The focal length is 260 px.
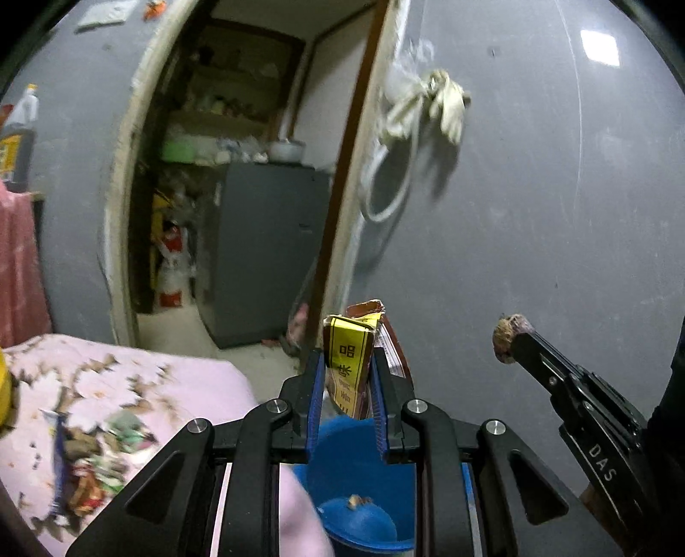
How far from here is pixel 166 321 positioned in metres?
1.228

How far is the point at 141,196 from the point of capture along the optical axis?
3.308ft

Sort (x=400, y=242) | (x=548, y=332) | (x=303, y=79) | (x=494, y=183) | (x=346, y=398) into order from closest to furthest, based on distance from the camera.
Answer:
1. (x=346, y=398)
2. (x=548, y=332)
3. (x=494, y=183)
4. (x=400, y=242)
5. (x=303, y=79)

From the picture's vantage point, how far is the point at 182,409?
23.1 cm

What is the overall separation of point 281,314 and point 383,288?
22.92 inches

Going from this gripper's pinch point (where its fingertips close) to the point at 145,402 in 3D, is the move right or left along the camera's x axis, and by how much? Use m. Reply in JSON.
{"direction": "left", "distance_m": 0.221}

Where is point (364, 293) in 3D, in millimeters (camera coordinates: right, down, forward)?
(78, 19, 974)

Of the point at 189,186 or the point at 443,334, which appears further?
the point at 189,186

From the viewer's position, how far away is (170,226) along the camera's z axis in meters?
1.291

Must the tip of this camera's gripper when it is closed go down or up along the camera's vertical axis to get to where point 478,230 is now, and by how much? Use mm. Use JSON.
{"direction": "up", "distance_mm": 188}

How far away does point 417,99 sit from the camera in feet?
1.997

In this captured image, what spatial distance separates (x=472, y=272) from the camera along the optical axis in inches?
25.40

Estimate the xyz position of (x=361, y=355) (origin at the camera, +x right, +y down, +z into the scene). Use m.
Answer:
(0.008, 0.029, 0.112)

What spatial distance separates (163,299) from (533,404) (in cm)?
178.4

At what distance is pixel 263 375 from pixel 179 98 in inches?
72.14

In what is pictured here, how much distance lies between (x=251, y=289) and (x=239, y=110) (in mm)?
1387

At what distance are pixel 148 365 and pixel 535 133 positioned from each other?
916 millimetres

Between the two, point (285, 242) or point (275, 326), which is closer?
point (285, 242)

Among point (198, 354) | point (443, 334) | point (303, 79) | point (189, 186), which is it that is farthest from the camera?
point (303, 79)

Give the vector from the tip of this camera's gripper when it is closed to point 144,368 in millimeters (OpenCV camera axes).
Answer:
(-261, 70, 129)

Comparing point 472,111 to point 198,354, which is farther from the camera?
point 198,354

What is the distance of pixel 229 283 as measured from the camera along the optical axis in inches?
41.26

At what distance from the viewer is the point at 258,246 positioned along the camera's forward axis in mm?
1064

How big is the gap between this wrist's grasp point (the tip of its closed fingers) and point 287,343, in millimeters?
1202

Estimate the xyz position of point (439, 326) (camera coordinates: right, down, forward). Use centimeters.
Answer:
(28.3, 11.1, 73.3)

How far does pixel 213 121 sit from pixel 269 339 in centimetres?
156.5

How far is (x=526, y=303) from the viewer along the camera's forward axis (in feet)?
1.719
